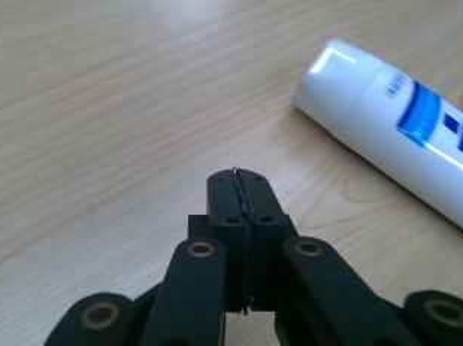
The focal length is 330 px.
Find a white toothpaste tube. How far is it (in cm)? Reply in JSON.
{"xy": [424, 143], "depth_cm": 13.4}
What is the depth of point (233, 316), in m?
0.127
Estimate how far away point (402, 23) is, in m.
0.214
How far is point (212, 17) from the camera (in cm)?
20.5
